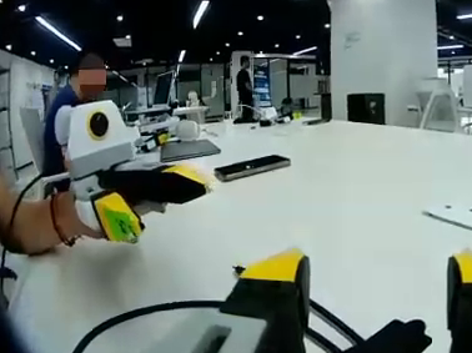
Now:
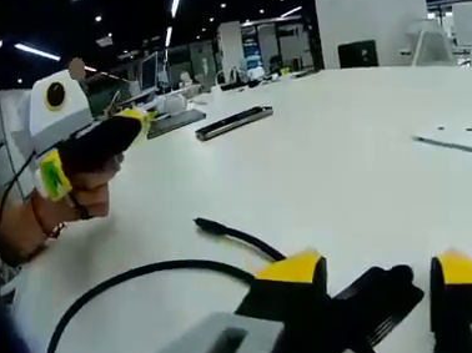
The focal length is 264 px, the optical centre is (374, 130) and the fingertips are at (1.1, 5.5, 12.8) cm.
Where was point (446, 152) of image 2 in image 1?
[450, 230]
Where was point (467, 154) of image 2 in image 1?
[468, 232]
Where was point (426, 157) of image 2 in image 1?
[433, 233]
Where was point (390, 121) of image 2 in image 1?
[401, 192]
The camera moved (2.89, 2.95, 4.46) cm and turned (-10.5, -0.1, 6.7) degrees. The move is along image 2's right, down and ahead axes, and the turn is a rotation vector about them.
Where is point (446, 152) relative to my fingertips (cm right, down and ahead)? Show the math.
Same point in image 1: (450, 230)
Lens distortion: too large to triangulate
Depth ≈ 26.0 cm
Right of the camera = (x - centre x) × depth / focal length = (446 - 374) × 26.0 / 264 = 7.1 cm
Down from the camera = (y - centre y) × depth / focal length = (152 - 130) × 26.0 / 264 = 2.2 cm
Offset = (right, down, depth) - fingertips = (7.1, 2.2, 26.0) - (1.1, 5.5, 12.8) = (6.0, -3.3, 13.2) cm
Between the fingers? no
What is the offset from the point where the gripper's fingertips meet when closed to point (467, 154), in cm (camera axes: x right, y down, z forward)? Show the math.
Same point in image 1: (468, 232)
Lens distortion: too large to triangulate
Depth ≈ 25.2 cm
Right of the camera ≈ 9.3 cm
Down from the camera ≈ 2.3 cm
Offset = (right, down, depth) - fingertips = (9.3, 2.3, 25.2) - (1.1, 5.5, 12.8) = (8.2, -3.2, 12.4) cm
Between the fingers? no
